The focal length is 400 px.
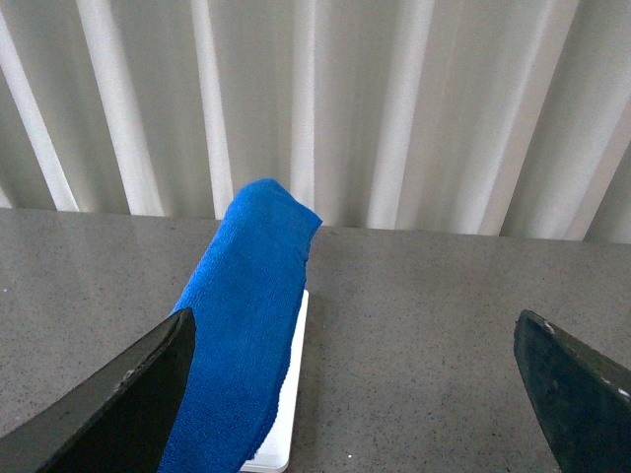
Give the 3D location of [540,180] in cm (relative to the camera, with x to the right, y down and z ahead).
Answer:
(39.6, -10.8, 68.6)

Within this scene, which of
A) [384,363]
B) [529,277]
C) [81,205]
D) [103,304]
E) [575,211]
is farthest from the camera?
[81,205]

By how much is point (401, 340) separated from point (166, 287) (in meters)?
0.33

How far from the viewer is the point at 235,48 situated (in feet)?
1.86

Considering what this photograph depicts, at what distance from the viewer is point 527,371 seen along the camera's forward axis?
0.311 feet

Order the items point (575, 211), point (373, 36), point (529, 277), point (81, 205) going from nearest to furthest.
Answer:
point (373, 36)
point (529, 277)
point (575, 211)
point (81, 205)

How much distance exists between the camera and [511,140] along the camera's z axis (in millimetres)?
610

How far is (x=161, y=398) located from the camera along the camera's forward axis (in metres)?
0.08

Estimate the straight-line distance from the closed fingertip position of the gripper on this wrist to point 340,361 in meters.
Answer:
0.37

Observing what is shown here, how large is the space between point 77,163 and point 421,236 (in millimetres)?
626

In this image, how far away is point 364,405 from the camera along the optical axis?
402mm

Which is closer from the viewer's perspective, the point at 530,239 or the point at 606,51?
the point at 606,51

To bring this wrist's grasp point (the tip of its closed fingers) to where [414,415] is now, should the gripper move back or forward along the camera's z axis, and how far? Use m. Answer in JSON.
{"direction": "forward", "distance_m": 0.293}

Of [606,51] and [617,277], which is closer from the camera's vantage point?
[606,51]

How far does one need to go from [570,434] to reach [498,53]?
0.62 metres

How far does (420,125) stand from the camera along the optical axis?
1.991 ft

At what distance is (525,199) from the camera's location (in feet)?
2.33

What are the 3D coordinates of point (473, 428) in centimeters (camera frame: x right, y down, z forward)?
(15.6, 18.3, 38.5)

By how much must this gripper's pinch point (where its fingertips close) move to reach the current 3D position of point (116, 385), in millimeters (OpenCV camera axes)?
(-45, 5, -31)

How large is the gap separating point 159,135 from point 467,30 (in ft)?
1.65

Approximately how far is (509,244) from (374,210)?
0.25 metres

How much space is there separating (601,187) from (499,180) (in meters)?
0.17

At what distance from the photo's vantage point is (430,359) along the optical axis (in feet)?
1.50

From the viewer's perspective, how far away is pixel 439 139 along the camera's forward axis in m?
0.64

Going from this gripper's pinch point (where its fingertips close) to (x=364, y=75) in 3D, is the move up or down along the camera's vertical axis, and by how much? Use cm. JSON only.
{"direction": "up", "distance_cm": 27.4}

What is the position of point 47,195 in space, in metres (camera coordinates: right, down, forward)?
(-0.508, -0.089, 0.740)
